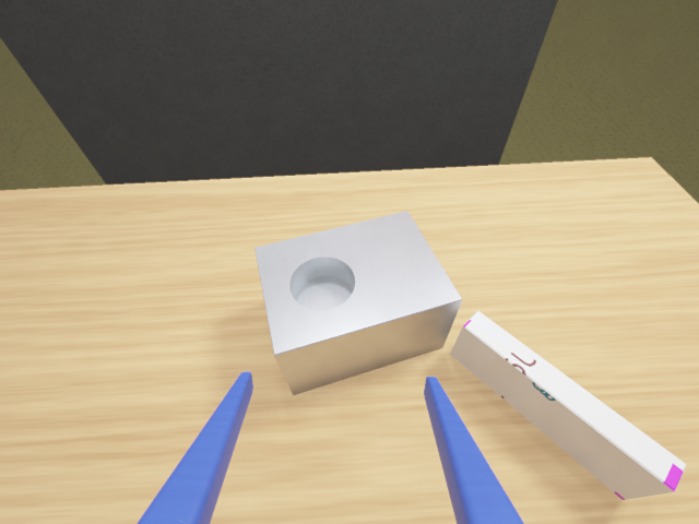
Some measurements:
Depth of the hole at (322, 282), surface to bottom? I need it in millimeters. Roughly 20 millimeters
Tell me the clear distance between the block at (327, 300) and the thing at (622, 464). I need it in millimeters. Roughly 6 millimeters
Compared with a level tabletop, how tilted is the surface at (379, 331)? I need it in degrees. Roughly 90°
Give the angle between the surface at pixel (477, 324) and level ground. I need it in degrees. Roughly 0°
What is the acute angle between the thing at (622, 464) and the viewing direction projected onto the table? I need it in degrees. Roughly 40°
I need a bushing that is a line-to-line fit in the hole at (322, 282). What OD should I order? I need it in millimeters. Roughly 39 millimeters
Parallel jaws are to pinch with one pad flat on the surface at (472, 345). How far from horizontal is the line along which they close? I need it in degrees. Roughly 0°
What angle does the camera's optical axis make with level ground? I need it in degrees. Roughly 51°
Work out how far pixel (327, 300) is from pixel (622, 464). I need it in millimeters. Roughly 173 millimeters
